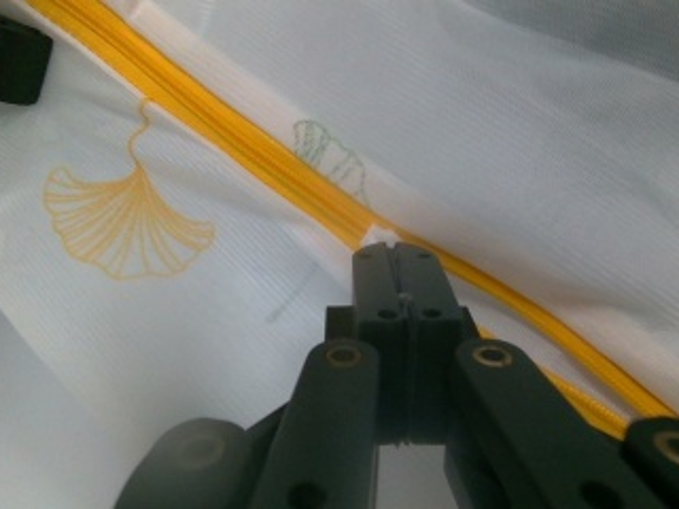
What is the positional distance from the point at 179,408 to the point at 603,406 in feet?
0.399

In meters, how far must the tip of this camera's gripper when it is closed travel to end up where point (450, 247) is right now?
0.028

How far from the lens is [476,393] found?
0.061 metres

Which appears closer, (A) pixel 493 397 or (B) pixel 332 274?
(A) pixel 493 397

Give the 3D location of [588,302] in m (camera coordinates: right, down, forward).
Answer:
(0.067, 0.013, 0.121)

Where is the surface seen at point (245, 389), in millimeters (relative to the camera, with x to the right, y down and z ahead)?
(-29, 41, 141)

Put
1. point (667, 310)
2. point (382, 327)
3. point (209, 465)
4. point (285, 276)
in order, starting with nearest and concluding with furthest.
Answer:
point (209, 465), point (382, 327), point (667, 310), point (285, 276)

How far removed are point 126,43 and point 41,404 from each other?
13.4 cm

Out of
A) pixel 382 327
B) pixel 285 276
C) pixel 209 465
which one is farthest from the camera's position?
pixel 285 276

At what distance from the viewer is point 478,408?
0.061m

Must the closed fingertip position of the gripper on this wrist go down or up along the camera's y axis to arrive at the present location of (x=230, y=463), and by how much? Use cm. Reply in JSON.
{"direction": "down", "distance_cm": 1.8}

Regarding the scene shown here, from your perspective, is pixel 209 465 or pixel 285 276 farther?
pixel 285 276

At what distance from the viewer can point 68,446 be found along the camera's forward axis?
16.3 centimetres

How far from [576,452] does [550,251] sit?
0.079 meters

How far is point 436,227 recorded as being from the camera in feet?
0.423

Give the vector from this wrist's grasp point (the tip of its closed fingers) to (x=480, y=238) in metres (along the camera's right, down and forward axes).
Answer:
(0.027, -0.011, 0.014)

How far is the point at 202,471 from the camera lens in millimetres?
52

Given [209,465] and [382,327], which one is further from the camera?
[382,327]

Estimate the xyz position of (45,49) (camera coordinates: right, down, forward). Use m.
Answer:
(-0.075, -0.052, 0.119)

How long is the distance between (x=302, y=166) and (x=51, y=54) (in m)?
0.071

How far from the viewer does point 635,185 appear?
0.115 meters

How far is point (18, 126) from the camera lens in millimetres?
131

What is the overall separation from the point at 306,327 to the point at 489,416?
8.7 centimetres

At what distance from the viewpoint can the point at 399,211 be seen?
0.128 metres

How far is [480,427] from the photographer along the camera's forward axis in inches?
2.37

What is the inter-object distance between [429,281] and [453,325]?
0.043 ft

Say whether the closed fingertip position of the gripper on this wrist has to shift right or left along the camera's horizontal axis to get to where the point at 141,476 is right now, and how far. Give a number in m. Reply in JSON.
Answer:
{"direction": "left", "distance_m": 0.034}
